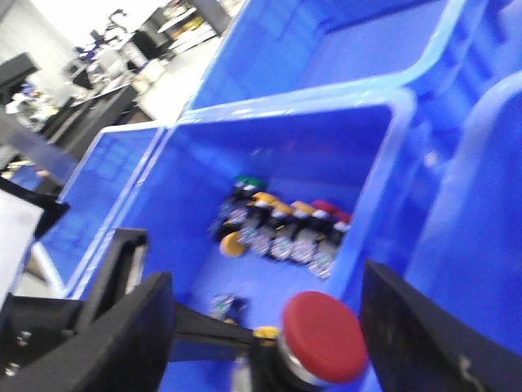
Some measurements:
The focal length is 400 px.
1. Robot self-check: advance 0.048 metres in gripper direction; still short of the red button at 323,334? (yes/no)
No.
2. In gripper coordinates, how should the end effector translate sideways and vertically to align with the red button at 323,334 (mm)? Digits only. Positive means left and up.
[-24, -41]
